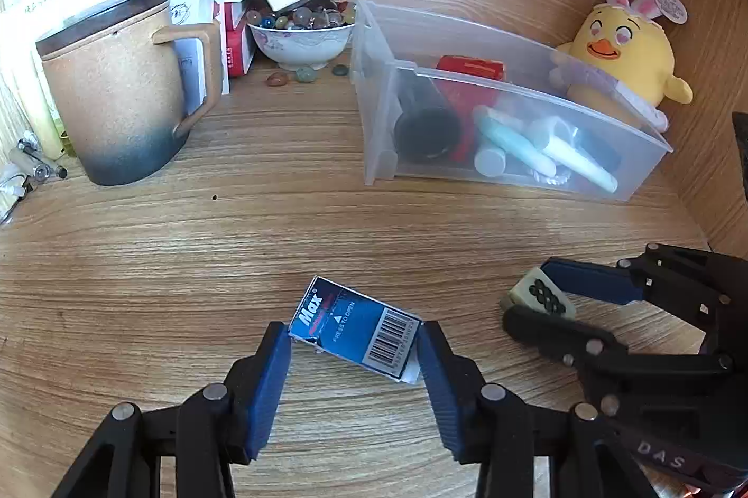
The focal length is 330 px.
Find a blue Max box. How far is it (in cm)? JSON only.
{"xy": [344, 322], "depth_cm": 12.2}
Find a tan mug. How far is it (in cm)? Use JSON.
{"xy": [112, 63], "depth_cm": 11.1}
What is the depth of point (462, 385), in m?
0.081
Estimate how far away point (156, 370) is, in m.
0.114
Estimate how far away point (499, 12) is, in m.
0.300
